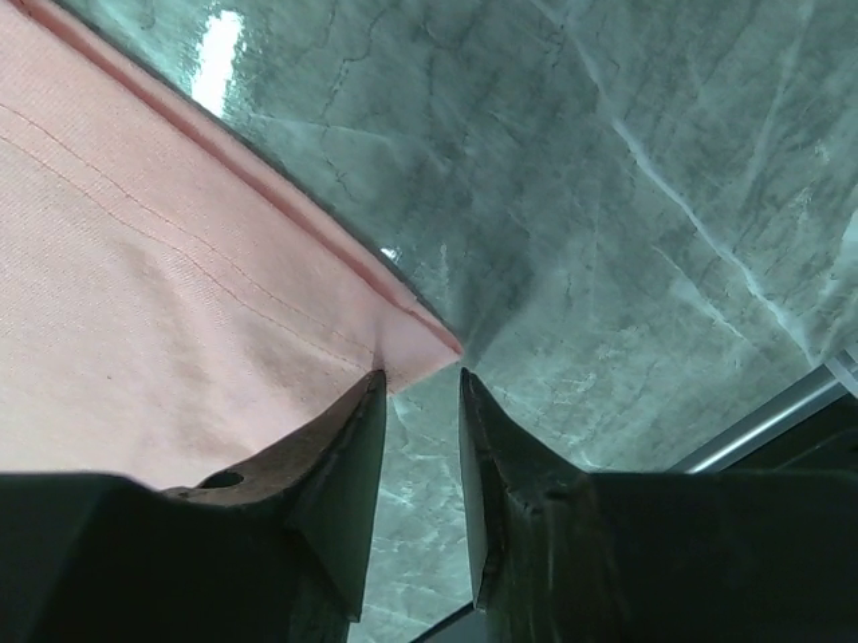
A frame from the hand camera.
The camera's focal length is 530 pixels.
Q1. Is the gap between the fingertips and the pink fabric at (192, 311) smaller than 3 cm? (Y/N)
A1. N.

